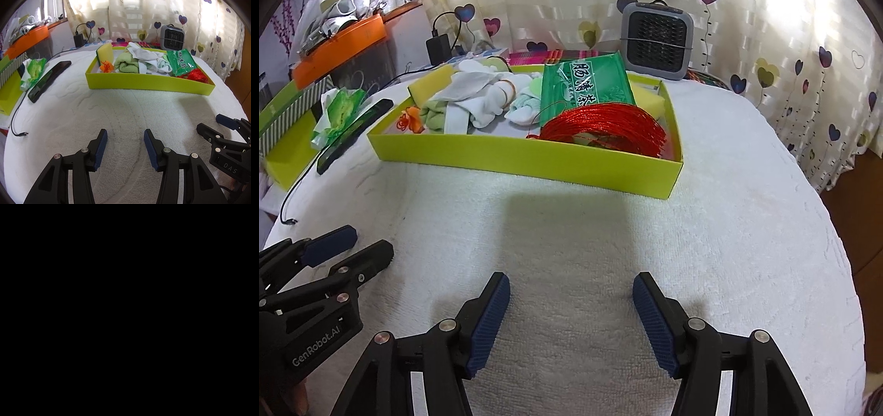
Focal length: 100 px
Where along the depth axis is the surface at (48, 129), counting from the camera? In mm, please. Just the number.
121
Is the white towel-covered table at pixel (119, 113) more distant from the camera than 300 millimetres? Yes or no?
no
Taking depth into account, what's the distance between the small heater at pixel (172, 37) and the surface at (111, 93)? In mm, please. Just the number.
393
Quick check: how far is the surface at (126, 57) from the white towel-covered table at pixel (119, 113)? In mm, please. Just the number.
105
Which is further off, the surface at (201, 150) or the small heater at pixel (172, 37)?
small heater at pixel (172, 37)
How far does the surface at (92, 45) sit from the surface at (131, 88)? In mm, please. Just the number.
340
Distance, the surface at (48, 129) to the surface at (166, 42)? In mm, please. Just the number.
496
How far is the surface at (92, 45) from me, looking through this camera? In mm, please. Just the number.
353
